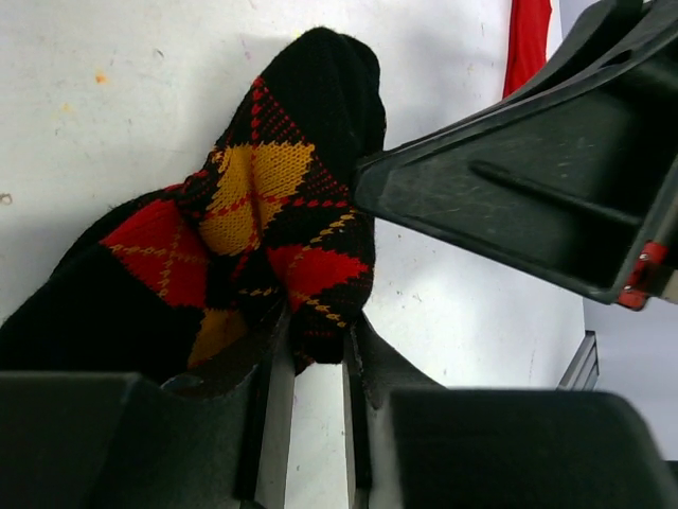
1. I'd like the distance from the camera to the surface at [217, 381].
A. 2.9 inches
B. 4.5 inches
C. 7.1 inches
A. 2.9 inches
2. I'd like the distance from the camera to the surface at [442, 139].
A. 2.1 inches
B. 4.5 inches
B. 4.5 inches
3. I'd like the distance from the camera to the surface at [191, 306].
A. 2.8 inches
B. 5.1 inches
B. 5.1 inches
4. I'd like the distance from the camera to the surface at [675, 160].
A. 6.5 inches
B. 4.3 inches
B. 4.3 inches
5. I'd like the distance from the camera to the surface at [104, 404].
A. 1.3 inches
B. 2.1 inches
A. 1.3 inches
6. I'd like the distance from the camera to the surface at [269, 371].
A. 0.5 inches
B. 3.3 inches
C. 1.0 inches
D. 1.8 inches
B. 3.3 inches
7. How far do you reckon the surface at [191, 306] is from the surface at [217, 381]?
A. 1.5 inches
B. 6.4 inches
C. 3.9 inches
D. 2.4 inches
D. 2.4 inches
8. What's the camera depth reading for the surface at [560, 216]?
A. 2.8 inches
B. 1.6 inches
C. 4.8 inches
D. 8.2 inches
C. 4.8 inches
